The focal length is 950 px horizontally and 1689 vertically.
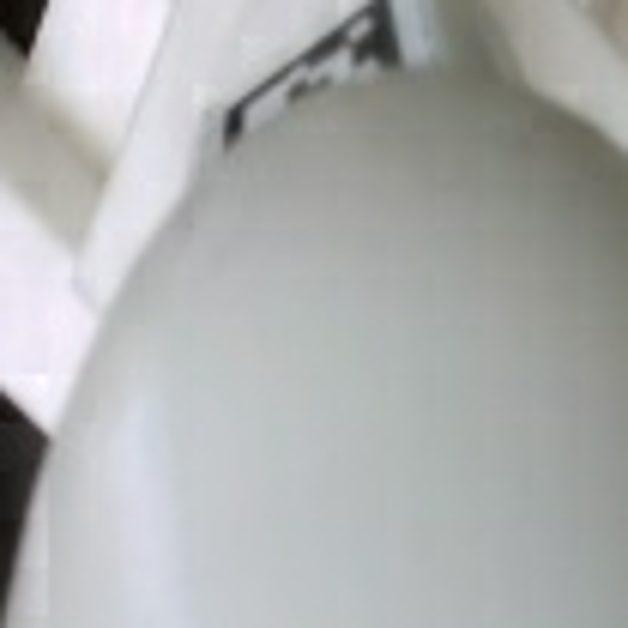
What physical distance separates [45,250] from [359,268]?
0.12 m

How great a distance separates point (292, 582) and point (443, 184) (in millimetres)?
16

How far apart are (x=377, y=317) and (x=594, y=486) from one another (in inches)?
0.48

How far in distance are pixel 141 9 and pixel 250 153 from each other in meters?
0.11

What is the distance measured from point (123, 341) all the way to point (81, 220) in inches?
4.36

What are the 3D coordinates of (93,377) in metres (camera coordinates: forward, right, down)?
(0.062, -0.014, 0.002)

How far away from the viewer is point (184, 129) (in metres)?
0.12

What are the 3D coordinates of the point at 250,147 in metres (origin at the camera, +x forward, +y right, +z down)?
(0.063, -0.004, -0.006)

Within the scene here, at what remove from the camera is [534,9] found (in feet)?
0.39

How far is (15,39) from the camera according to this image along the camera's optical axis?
182mm

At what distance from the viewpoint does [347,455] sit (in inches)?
1.97

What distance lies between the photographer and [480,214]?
2.13 inches

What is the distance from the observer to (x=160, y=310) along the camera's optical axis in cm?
5.8

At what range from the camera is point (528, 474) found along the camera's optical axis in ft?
0.16

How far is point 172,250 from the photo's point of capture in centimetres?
6.1

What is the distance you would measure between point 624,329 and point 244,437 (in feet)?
0.07

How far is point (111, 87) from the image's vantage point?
0.17 metres

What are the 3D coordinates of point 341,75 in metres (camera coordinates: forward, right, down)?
(0.100, 0.003, -0.014)
